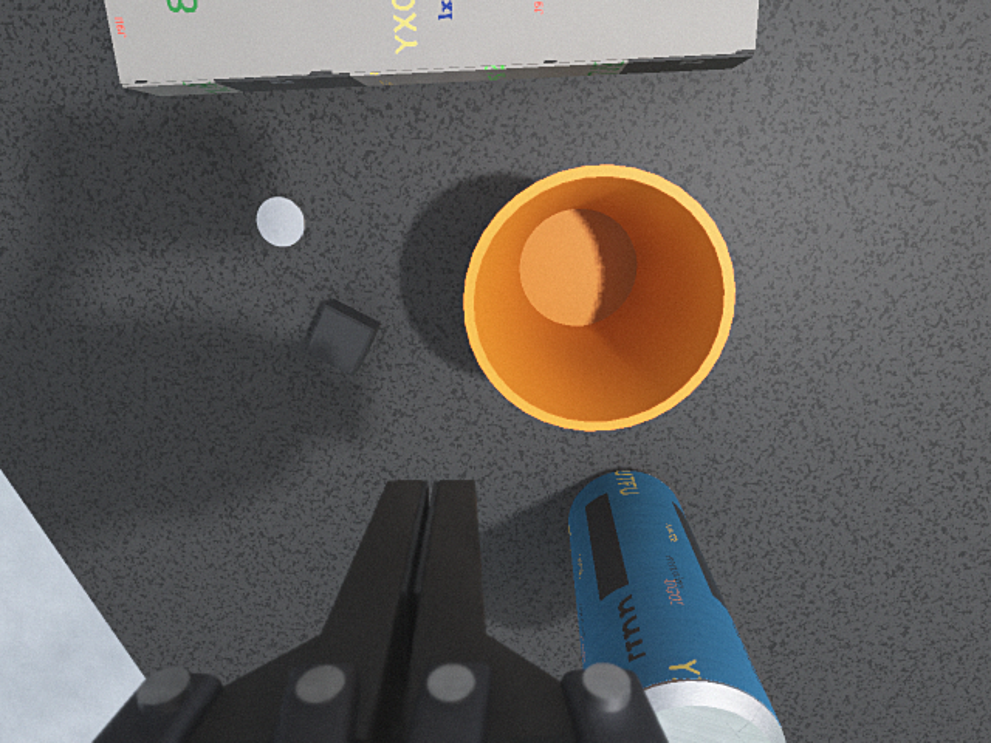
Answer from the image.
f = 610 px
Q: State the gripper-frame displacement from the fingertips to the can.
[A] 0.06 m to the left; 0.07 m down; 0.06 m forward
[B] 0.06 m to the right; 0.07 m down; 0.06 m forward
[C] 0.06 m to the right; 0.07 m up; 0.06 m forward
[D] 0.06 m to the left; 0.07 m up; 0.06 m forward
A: B
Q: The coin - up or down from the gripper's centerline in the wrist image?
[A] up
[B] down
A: A
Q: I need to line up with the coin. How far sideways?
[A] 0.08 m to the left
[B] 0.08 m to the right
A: A
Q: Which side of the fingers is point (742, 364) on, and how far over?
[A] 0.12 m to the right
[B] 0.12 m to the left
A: A
